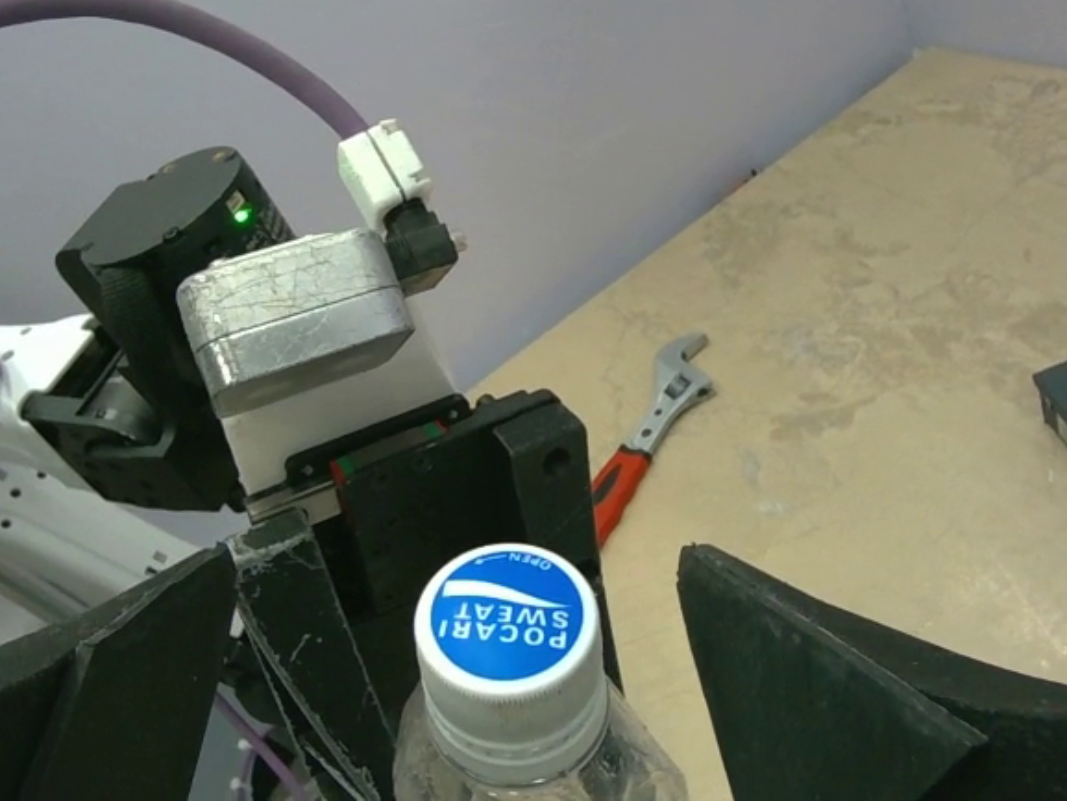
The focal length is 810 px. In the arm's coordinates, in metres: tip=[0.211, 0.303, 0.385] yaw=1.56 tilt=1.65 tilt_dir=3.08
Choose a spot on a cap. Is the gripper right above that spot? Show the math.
Cap: pixel (505, 629)
Spot straight below the gripper: below the picture
Offset right in the picture ≈ 0.013 m
Offset up in the picture ≈ -0.025 m, ignoring height (the point only appears above the landing spot because of the viewpoint)
Picture right, in the arm's axes = (cos(yaw), sin(yaw)) = (cos(1.56), sin(1.56)) = (0.011, 1.000)
Picture up, in the arm's axes = (-sin(yaw), cos(yaw)) = (-1.000, 0.011)
Move = offset right × picture right + offset up × picture up = 0.013 × (0.011, 1.000) + (-0.025) × (-1.000, 0.011) = (0.025, 0.013) m
Goal = tip + move = (0.211, 0.303) + (0.025, 0.013) = (0.236, 0.316) m
Length of the move = √(0.025² + 0.013²) = 0.028 m
Lined up (within 0.02 m)? 0.028 ≥ 0.02, so no
